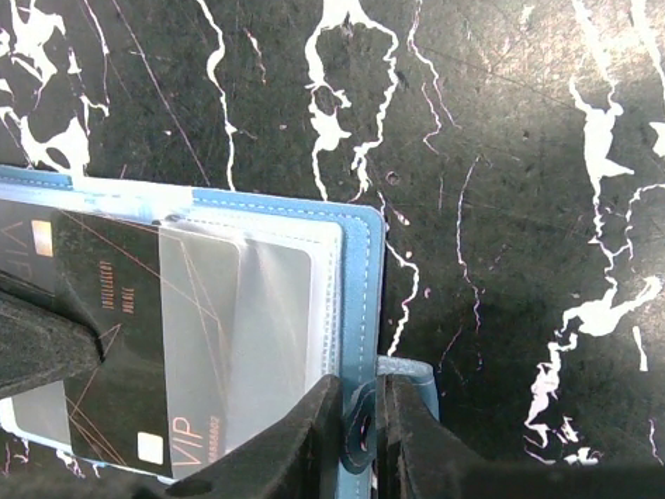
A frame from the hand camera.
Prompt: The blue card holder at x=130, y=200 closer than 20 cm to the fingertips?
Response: yep

